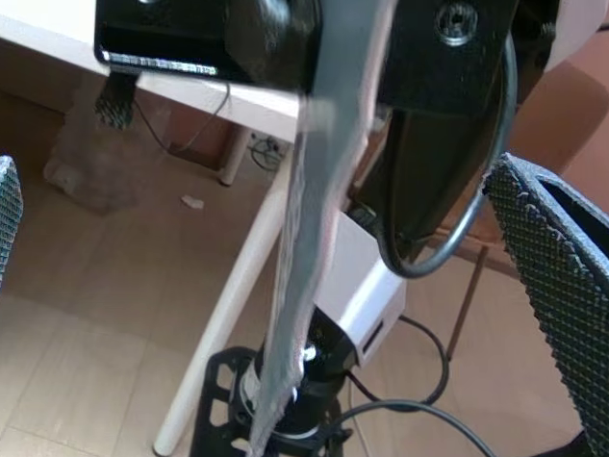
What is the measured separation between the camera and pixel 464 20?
0.157 metres

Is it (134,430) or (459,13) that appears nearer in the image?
(459,13)

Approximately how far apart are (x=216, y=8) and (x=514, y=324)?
2177mm

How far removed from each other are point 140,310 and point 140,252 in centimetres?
21.6

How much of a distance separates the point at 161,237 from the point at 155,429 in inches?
24.49

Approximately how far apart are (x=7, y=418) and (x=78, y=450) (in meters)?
0.142

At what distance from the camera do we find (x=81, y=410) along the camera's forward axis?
3.808 ft

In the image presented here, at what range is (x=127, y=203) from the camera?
1.745 m

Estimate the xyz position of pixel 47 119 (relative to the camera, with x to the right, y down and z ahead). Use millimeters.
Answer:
(-832, -351, 1919)

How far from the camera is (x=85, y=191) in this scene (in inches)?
65.41

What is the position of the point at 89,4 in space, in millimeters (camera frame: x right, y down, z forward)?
(-299, -313, 827)

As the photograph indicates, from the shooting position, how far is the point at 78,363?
4.082ft

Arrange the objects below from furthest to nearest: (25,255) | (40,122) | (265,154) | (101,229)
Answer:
(265,154)
(40,122)
(101,229)
(25,255)

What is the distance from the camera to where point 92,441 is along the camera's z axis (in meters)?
1.124

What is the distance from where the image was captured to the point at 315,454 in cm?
61.2

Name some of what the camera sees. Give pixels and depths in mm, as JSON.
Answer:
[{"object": "slanted leg", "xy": [232, 307], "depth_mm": 969}, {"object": "white table", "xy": [19, 15], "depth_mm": 697}]

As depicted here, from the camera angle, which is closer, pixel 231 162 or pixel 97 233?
pixel 97 233

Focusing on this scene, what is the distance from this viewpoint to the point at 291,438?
1.972 ft
